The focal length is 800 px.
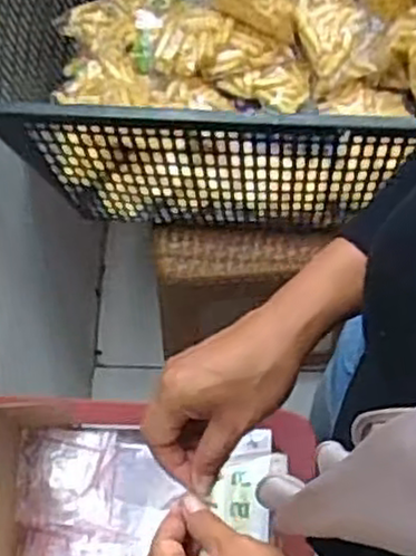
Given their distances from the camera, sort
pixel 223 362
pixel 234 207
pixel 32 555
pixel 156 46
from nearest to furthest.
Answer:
1. pixel 223 362
2. pixel 32 555
3. pixel 234 207
4. pixel 156 46

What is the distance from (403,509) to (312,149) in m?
0.540

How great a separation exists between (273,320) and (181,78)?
583 mm

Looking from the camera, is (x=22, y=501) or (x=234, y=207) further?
(x=234, y=207)

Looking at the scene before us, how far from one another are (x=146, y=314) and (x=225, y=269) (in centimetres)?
45.6

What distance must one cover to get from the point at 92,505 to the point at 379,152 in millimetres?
419

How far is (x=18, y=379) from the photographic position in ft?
4.389

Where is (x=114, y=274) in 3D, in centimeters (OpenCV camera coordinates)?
(-15.8, -0.3, 140.1)

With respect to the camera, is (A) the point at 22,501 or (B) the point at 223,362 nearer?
(B) the point at 223,362

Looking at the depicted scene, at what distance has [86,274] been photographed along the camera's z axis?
4.486 ft

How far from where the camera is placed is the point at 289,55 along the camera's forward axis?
1.017m

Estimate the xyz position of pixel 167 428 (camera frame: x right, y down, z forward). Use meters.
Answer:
(-0.025, 0.092, 0.489)

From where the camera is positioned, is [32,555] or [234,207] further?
[234,207]

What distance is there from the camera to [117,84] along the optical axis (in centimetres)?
99.6

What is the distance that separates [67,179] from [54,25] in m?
0.218

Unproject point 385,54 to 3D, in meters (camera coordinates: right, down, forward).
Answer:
(0.213, -0.264, 0.986)

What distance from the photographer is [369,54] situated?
0.990 metres

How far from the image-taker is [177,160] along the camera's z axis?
2.702 feet

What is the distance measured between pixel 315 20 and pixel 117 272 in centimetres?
58.0

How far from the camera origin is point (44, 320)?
133.9 cm

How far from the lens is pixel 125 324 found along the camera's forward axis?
1.426 metres

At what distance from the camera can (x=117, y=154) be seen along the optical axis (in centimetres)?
81.9

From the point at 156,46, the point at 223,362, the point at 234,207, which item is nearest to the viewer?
the point at 223,362
